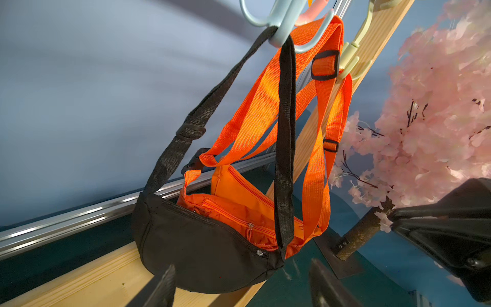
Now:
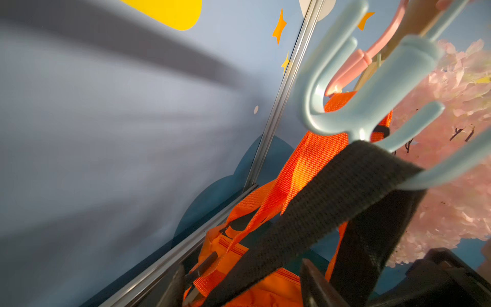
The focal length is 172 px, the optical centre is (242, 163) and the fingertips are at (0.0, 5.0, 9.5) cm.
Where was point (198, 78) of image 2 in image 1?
[225, 30]
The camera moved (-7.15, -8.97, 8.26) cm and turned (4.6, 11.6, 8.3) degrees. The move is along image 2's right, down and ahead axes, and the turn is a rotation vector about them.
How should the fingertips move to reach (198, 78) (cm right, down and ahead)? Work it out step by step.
In image 1: (225, 30)
Lens distortion: small, but non-square pixels can throw off triangulation
Depth ≈ 27.5 cm
Right of the camera ≈ -7.1 cm
Down from the camera ≈ -12.7 cm
From the fingertips = (right, down, depth) − fingertips = (-7.1, -12.7, 27.5) − (0.0, 5.0, 9.5) = (-7.1, -17.7, 18.0) cm
If I closed now, would that point be between the fingertips? no
